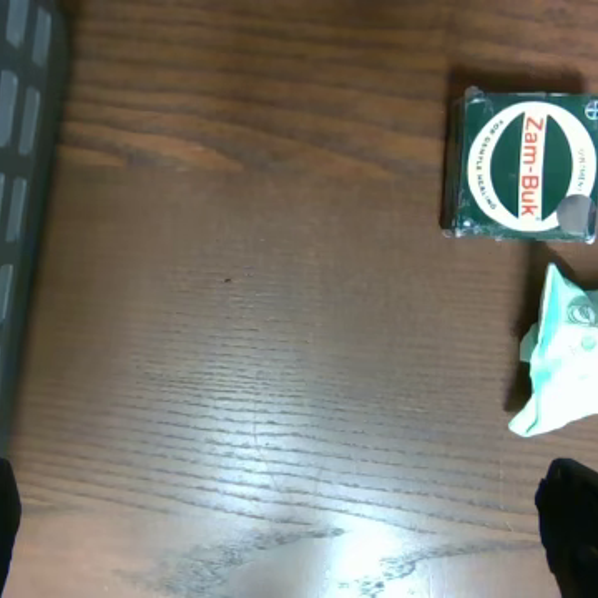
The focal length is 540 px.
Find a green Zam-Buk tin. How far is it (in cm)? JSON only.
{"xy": [525, 158], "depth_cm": 23.2}
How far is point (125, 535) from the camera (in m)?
0.29
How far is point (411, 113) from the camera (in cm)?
25.7
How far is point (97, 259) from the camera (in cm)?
27.4
